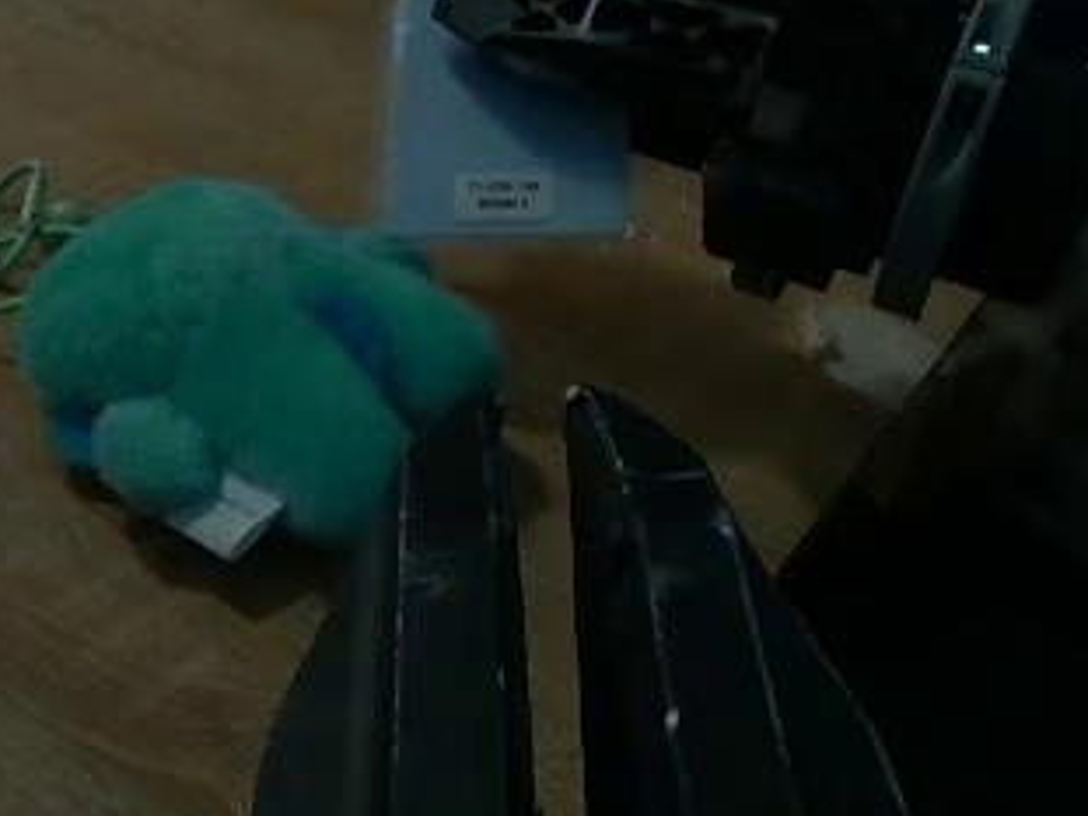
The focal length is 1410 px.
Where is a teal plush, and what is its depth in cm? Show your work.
Pixel: (211, 337)
Edges: (124, 496), (349, 233)
Size in pixels = √((349 - 124)² + (496 - 233)²) = 346 px
Physical size ≈ 7.0 cm
Depth = focal length × physical size / size in pixels = 1410 × 7.0 / 346 = 28.5 cm
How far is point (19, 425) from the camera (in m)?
0.29
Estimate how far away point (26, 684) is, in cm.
23.8
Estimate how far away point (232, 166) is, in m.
0.41
